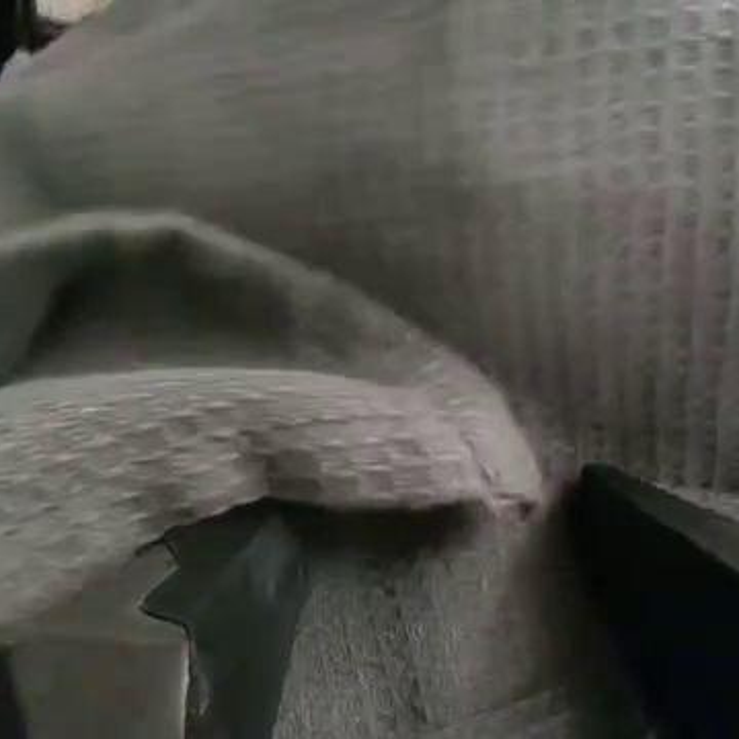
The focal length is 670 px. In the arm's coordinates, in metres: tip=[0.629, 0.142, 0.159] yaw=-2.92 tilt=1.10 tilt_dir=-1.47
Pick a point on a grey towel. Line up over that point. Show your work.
Grey towel: at (339, 462)
Where the gripper would land: (453, 484)
Error right in the image ≈ -0.021 m
Error up in the image ≈ -0.013 m (measured in the arm's xy plane; from this camera angle, the point appears above the landing spot)
Image right, in the arm's axes = (cos(yaw), sin(yaw)) = (cos(-2.92), sin(-2.92)) = (-0.976, -0.220)
Image up, in the arm's axes = (-sin(yaw), cos(yaw)) = (0.220, -0.976)
Move = error right * image right + error up * image up = -0.021 * (-0.976, -0.220) + (-0.013) * (0.220, -0.976) = (0.018, 0.017) m
Goal = tip + move = (0.629, 0.142) + (0.018, 0.017) = (0.647, 0.159) m
Distance to move = sqrt(0.018^2 + 0.017^2) = 0.025 m
Lined up before moving (within 0.02 m)? 0.025 >= 0.02, so no
